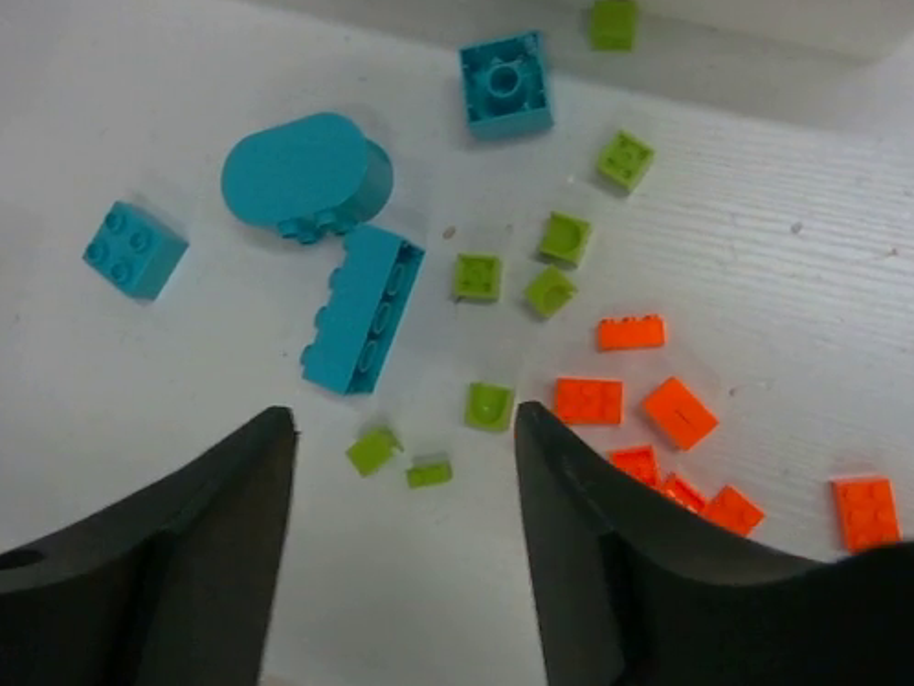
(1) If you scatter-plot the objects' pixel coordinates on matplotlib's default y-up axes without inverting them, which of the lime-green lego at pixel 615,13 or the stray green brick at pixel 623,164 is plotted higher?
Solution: the stray green brick
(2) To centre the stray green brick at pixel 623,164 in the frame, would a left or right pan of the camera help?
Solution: right
